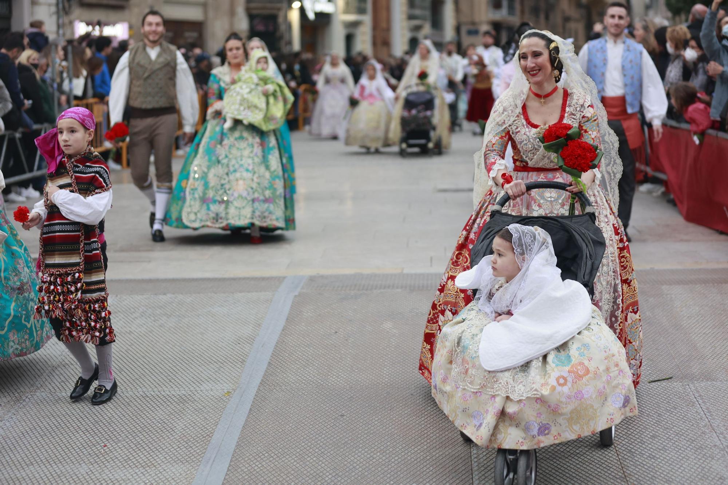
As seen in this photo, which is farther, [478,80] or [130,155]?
[478,80]

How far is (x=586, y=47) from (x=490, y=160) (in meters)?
3.68

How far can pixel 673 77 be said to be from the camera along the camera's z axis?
1009 cm

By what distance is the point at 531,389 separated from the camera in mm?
3184

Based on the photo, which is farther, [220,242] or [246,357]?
[220,242]

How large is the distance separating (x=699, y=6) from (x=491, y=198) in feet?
23.6

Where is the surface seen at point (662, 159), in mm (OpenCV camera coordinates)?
(3093, -861, 9844)

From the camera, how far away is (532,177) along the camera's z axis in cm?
428

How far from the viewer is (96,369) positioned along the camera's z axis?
4.54 meters

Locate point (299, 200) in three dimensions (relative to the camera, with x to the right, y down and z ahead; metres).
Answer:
(-0.73, -0.47, 10.73)

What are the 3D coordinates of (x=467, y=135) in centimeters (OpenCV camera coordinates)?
(224, -231, 2050)

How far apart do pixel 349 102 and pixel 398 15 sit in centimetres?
3047

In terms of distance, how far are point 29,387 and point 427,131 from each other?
1165cm

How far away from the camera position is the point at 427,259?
7273 millimetres

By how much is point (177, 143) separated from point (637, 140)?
1118 centimetres

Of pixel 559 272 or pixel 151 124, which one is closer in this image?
pixel 559 272

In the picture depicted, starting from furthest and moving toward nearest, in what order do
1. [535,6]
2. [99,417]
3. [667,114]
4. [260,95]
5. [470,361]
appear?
[535,6] > [667,114] > [260,95] > [99,417] > [470,361]

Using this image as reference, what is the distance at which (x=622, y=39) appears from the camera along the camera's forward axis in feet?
24.5

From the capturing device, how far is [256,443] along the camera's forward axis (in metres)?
3.97

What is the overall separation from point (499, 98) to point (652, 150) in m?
6.55

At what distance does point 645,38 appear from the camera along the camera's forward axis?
11.0m

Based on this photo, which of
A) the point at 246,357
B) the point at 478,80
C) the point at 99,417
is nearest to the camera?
the point at 99,417

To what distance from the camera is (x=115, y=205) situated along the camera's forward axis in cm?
1048
